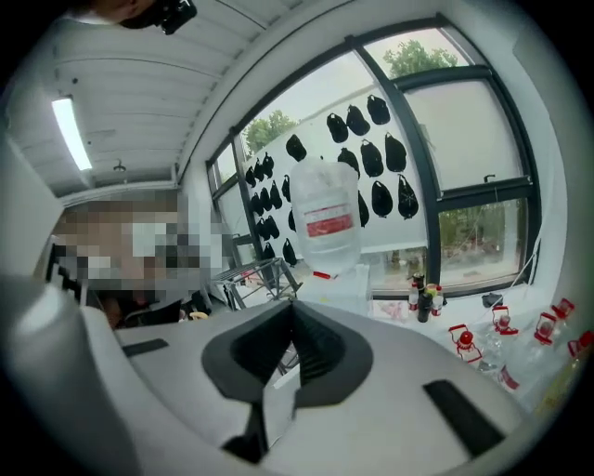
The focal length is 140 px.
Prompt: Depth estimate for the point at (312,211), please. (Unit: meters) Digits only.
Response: 0.517

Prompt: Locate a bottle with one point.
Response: (328,215)

